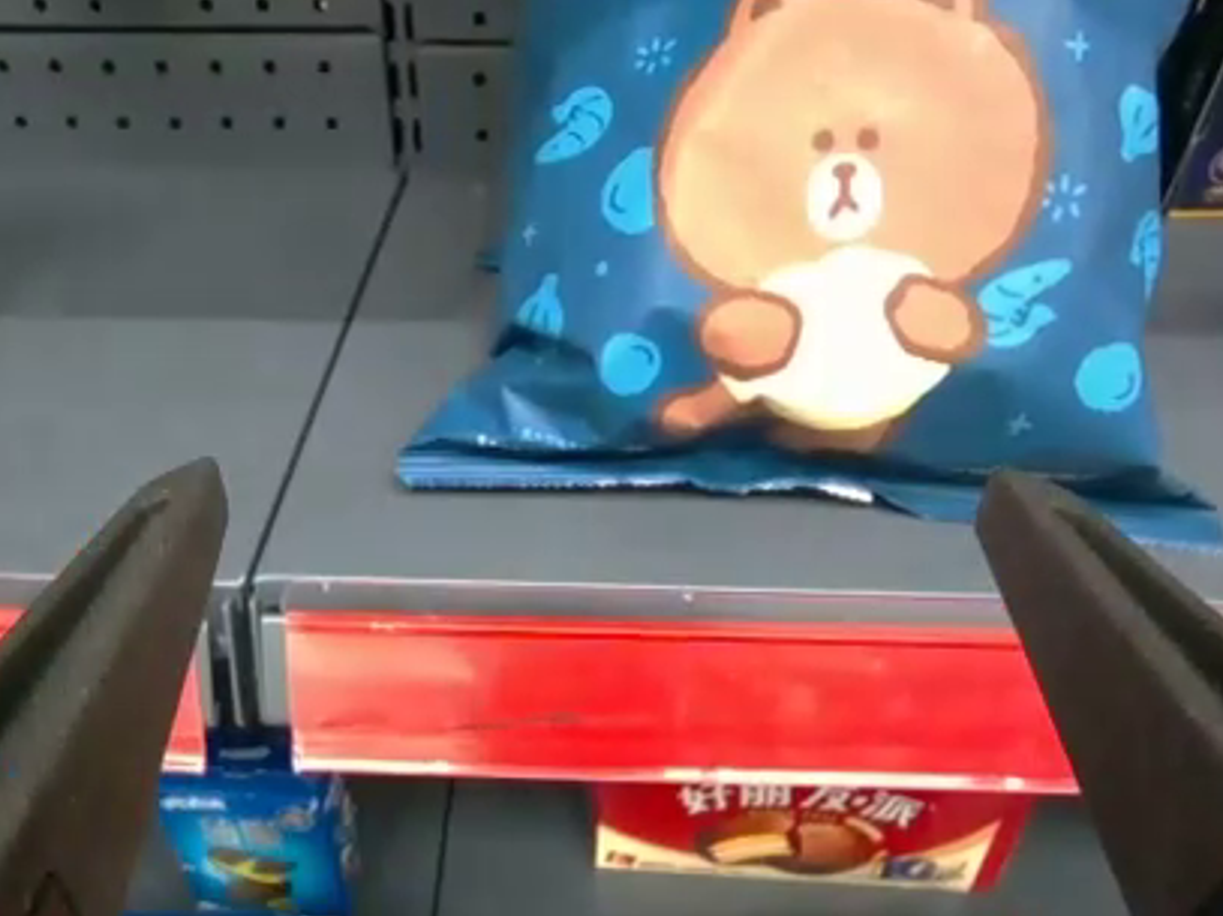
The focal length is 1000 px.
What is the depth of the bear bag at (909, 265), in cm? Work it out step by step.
Actual size ≈ 15.1 cm
Endpoints: (500, 265), (1158, 265)
Size in the image = 1158 − 500 = 658 px
Depth = focal length × actual size ÷ size in the image = 1000 × 15.1 ÷ 658 = 22.9 cm
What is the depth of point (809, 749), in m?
0.230
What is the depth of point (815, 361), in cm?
21.9
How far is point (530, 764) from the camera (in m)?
0.234
